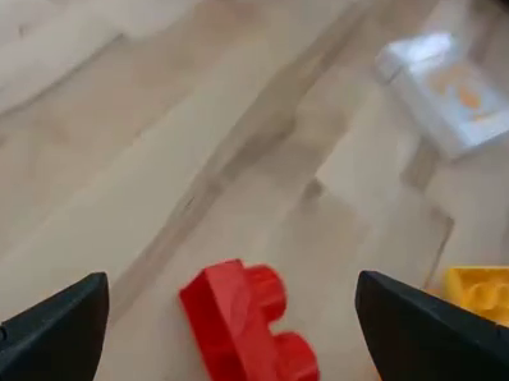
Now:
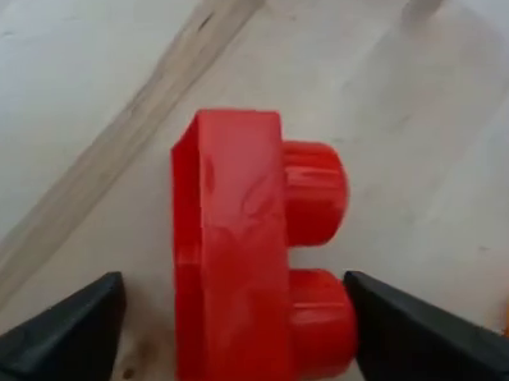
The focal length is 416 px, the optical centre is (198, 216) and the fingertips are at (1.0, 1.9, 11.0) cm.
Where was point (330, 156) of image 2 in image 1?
[270, 272]
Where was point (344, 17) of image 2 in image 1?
[268, 199]
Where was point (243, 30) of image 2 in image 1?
[212, 207]
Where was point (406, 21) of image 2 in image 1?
[302, 202]
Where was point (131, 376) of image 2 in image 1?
out of view
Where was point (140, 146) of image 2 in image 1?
[152, 276]
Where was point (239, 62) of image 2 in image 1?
[210, 225]
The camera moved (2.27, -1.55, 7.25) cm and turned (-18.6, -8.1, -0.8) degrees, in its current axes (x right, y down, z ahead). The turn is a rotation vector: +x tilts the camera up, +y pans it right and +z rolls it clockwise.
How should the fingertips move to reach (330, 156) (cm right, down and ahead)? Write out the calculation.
Match in image 1: (270, 272)
Lens distortion: small, but the point shifts too little to triangulate reliably
Depth by eye ~ 9.3 cm
Right of the camera = (x - centre x) * depth / focal length = (330 - 198) * 9.3 / 416 = 3.0 cm
Down from the camera = (y - centre y) * depth / focal length = (156 - 216) * 9.3 / 416 = -1.3 cm
Offset = (right, down, depth) - fingertips = (3.0, -1.3, 9.3) - (1.0, 1.9, 11.0) = (2.0, -3.2, -1.7) cm
If I closed now, would that point be between the fingertips? no
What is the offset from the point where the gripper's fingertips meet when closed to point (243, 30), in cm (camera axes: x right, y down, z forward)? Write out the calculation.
Match in image 1: (212, 207)
Lens distortion: small
With the camera's turn undone = (212, 207) rotated by (18.6, 8.1, 0.8) degrees = (276, 65)
Shift in y = 65 - 30 = 35 px
Pixels from centre = 65 - 216 = -151 px
Depth = (focal length * move down - pixels from centre * move ahead) / shift = (416 * (-1.55) - (-151) * 7.25) / 35 = (-644.8 - (-1094.75)) / 35 = 449.95 / 35 = 12.9 cm
Right of the camera = (x - centre x) * depth / focal length = (243 - 198) * 12.9 / 416 = 1.4 cm
Down from the camera = (y - centre y) * depth / focal length = (30 - 216) * 12.9 / 416 = -5.8 cm
Offset = (right, down, depth) - fingertips = (1.4, -5.8, 12.9) - (1.0, 1.9, 11.0) = (0.4, -7.7, 1.9) cm
If I closed now, would that point be between the fingertips? no
